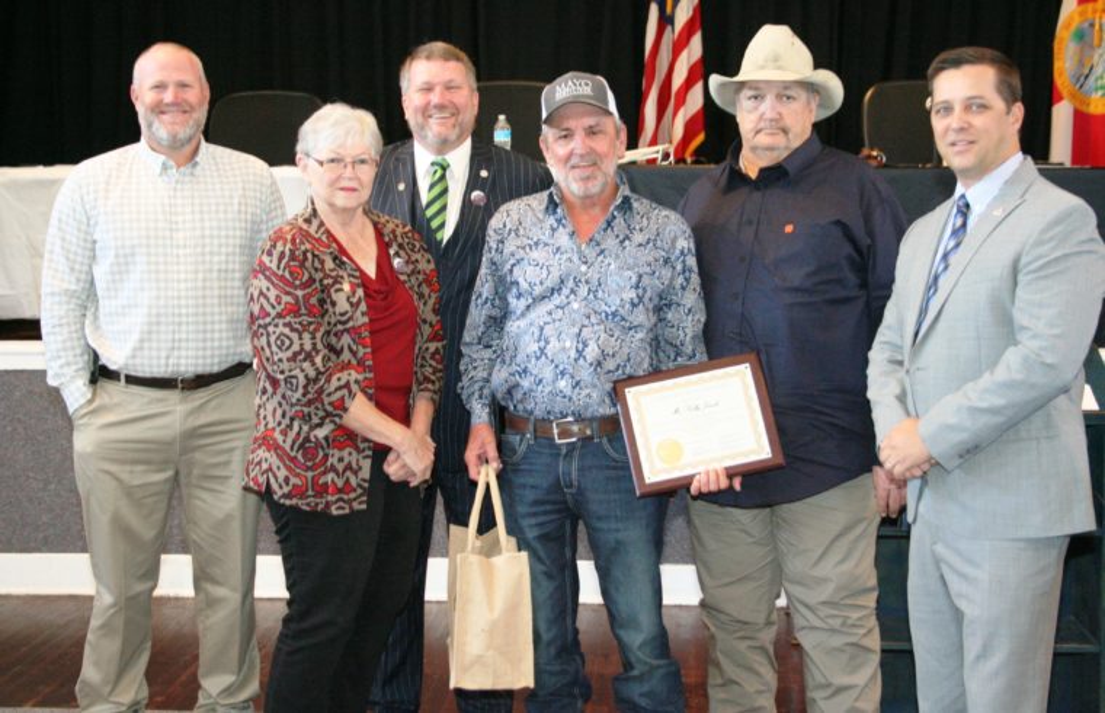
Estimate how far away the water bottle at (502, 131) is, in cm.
488.3
